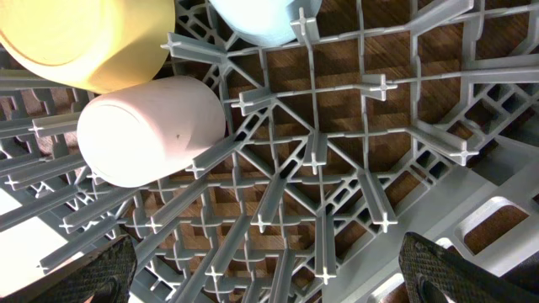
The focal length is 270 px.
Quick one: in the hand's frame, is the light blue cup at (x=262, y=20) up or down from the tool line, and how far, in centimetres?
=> 7.1 centimetres up
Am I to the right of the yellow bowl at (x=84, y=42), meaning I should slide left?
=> yes
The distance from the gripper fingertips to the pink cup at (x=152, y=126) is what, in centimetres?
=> 9.9 centimetres
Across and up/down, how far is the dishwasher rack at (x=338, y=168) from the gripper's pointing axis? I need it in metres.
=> 0.061 metres to the right and 0.047 metres down
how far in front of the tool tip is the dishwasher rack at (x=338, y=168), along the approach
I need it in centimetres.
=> 14.0 centimetres
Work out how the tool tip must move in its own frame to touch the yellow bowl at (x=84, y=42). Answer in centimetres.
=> 10.9 centimetres to the left, 6.0 centimetres up and 10.2 centimetres forward
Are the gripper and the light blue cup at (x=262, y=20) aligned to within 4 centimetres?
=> no
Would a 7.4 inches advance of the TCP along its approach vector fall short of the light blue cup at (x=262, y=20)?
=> no
